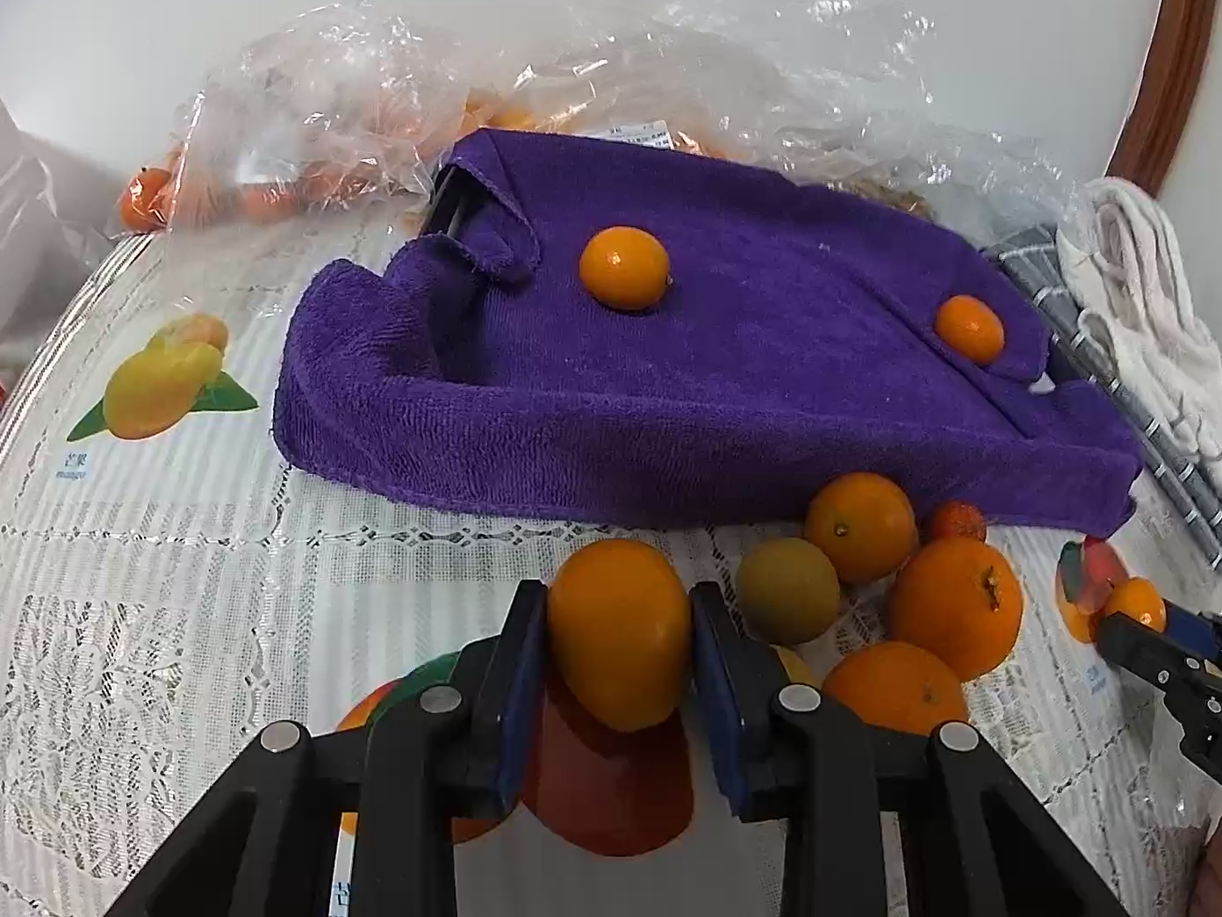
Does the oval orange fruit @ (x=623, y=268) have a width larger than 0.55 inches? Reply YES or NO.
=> YES
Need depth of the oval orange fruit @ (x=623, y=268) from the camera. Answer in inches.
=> roughly 7.4 inches
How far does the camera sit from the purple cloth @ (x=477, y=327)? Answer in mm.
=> roughly 179 millimeters
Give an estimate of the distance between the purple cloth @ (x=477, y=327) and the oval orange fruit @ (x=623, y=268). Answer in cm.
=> roughly 5.7 centimeters
